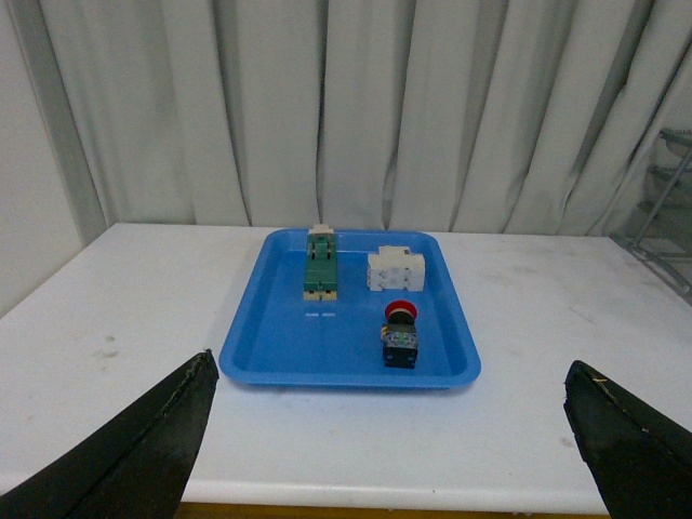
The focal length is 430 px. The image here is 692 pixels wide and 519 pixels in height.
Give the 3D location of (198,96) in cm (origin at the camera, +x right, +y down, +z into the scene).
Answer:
(-20.9, -24.0, 60.9)

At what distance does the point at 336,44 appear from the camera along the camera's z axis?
571mm

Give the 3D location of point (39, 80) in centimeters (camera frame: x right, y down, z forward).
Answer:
(-42.0, -25.4, 58.6)

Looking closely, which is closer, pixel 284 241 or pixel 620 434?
pixel 620 434

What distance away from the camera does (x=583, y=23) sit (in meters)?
0.547

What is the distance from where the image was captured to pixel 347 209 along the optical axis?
72.5 cm

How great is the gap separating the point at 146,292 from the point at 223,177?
21.9 centimetres

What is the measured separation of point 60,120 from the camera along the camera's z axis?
24.73 inches

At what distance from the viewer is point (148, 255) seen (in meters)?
0.685

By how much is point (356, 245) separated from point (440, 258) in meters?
0.143

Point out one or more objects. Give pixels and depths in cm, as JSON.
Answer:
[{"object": "button", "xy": [400, 336], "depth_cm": 46.7}]

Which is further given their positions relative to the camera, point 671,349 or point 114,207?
point 114,207

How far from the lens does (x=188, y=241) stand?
72.7 cm

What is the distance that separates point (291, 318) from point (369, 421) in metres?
0.179

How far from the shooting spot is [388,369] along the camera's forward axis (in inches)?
18.41

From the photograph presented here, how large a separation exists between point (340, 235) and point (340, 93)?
21.4 cm

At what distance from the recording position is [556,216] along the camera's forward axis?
730mm
